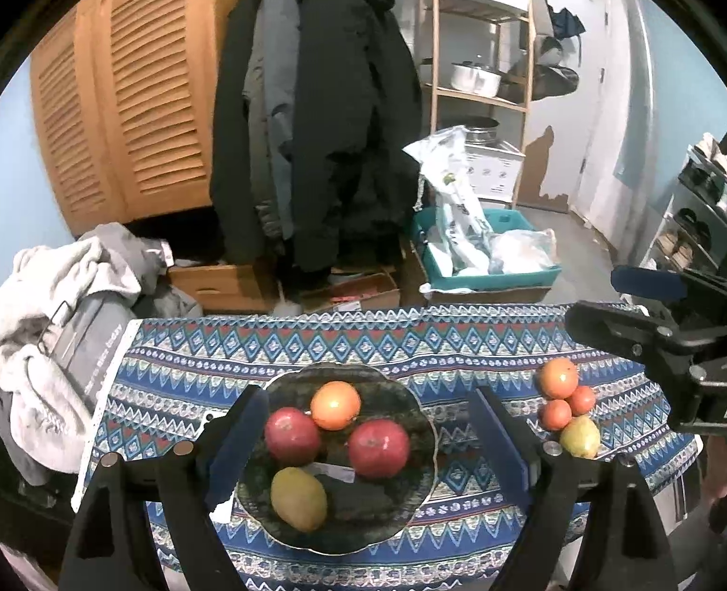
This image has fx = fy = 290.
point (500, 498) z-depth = 25.5 cm
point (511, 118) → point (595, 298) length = 88.6 cm
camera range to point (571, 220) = 156.8 cm
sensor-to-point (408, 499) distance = 27.9 cm
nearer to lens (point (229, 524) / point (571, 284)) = Point (229, 524)
